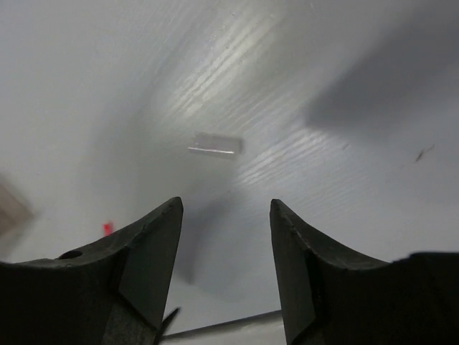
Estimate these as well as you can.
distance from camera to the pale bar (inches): 9
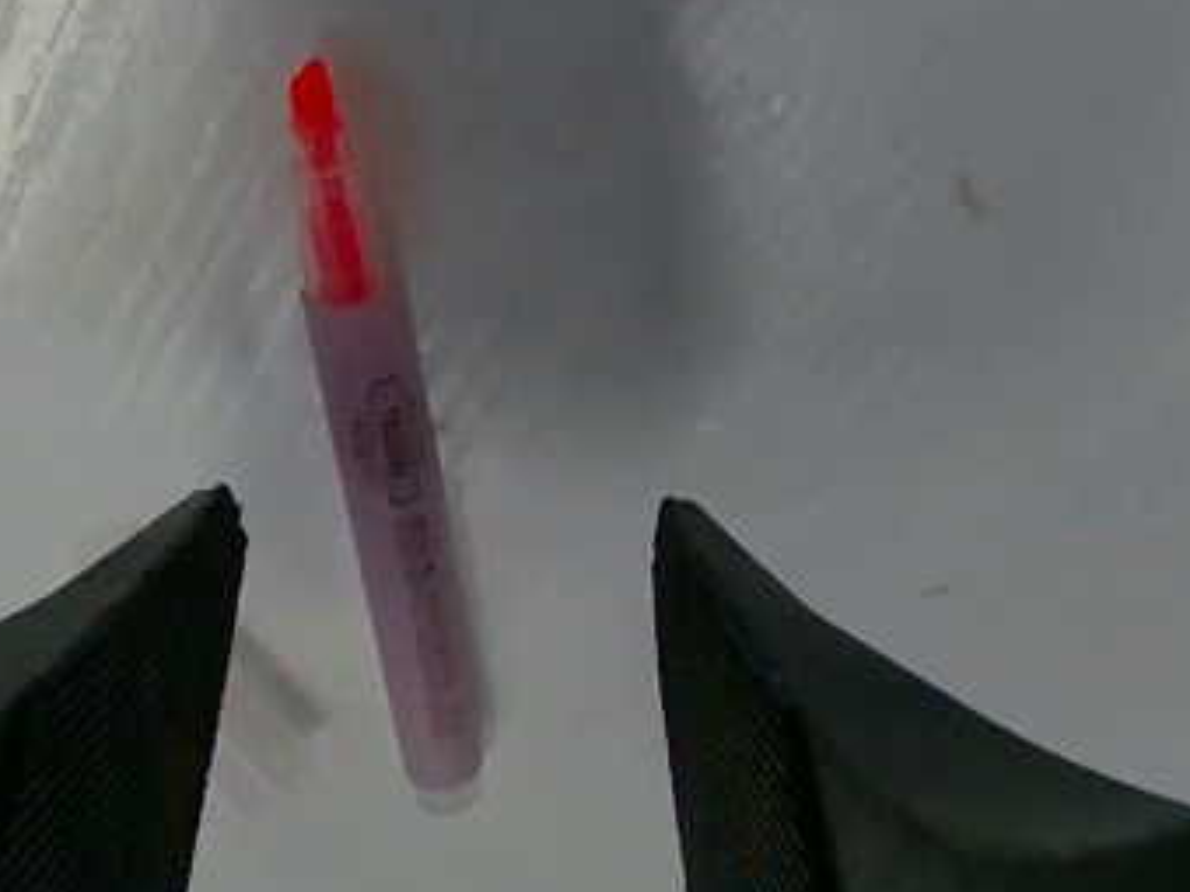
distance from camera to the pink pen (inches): 7
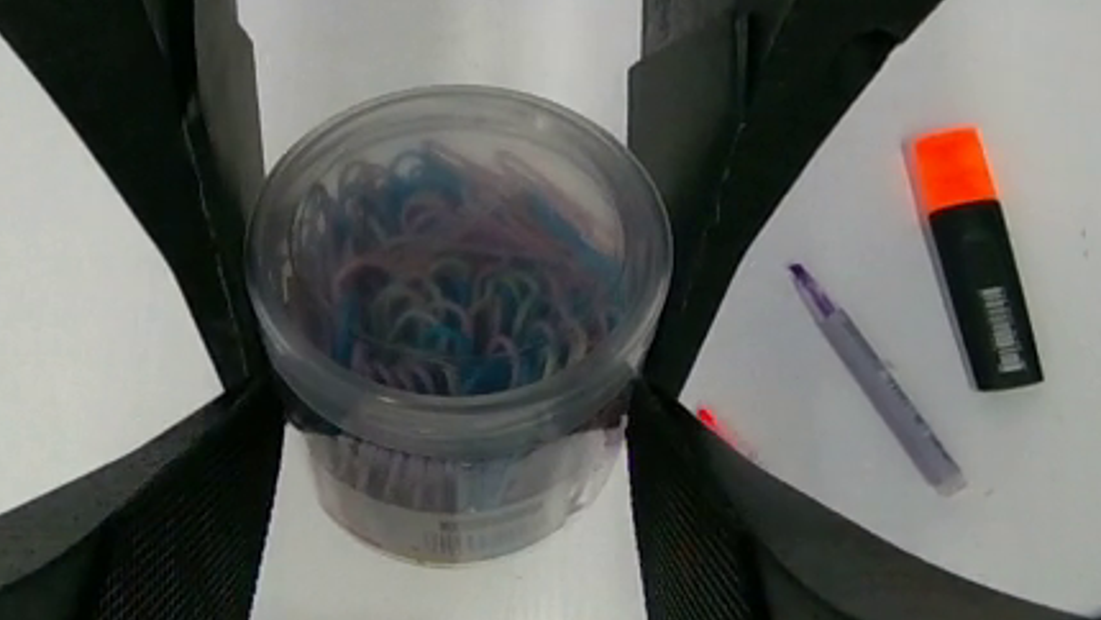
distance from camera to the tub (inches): 5
